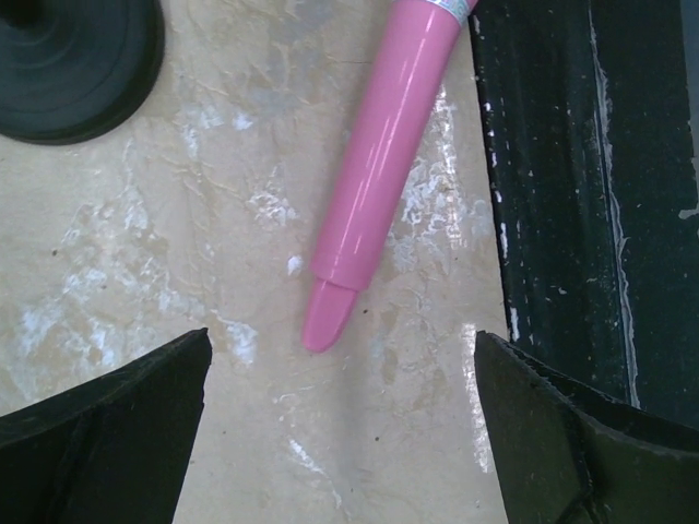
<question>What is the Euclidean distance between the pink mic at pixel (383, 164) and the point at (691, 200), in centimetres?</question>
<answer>17.5 cm</answer>
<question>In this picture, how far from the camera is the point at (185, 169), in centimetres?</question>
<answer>23.9 cm</answer>
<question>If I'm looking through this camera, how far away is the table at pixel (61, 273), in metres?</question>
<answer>0.237 m</answer>
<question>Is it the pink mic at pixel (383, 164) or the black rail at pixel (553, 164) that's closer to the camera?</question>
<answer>the pink mic</answer>
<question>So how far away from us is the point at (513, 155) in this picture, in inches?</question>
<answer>9.6 in</answer>
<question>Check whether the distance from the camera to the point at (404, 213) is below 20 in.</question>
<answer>yes</answer>
